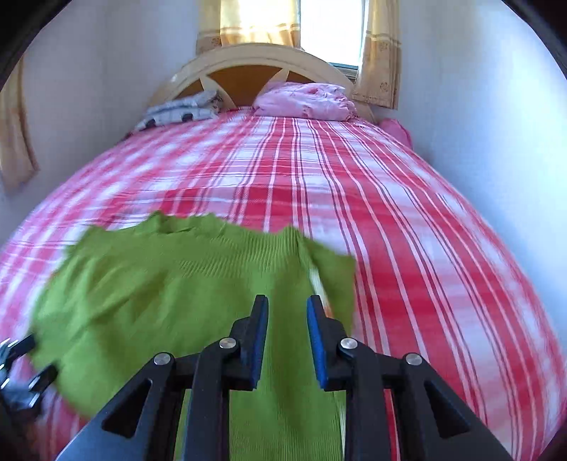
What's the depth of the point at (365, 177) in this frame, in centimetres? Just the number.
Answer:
43.5
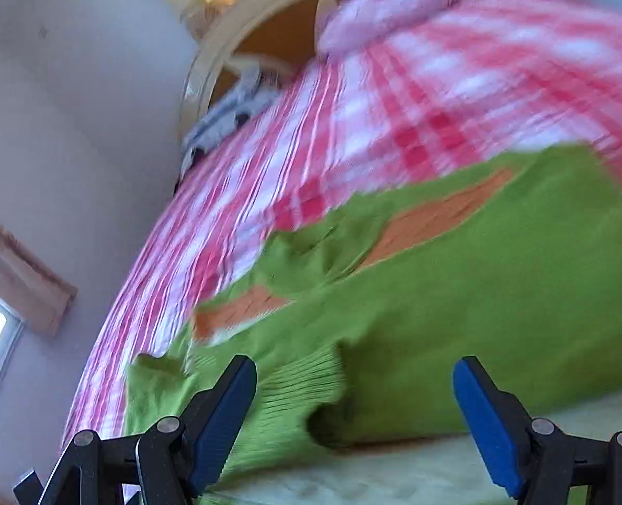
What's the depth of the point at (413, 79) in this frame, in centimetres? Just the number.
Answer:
42.3
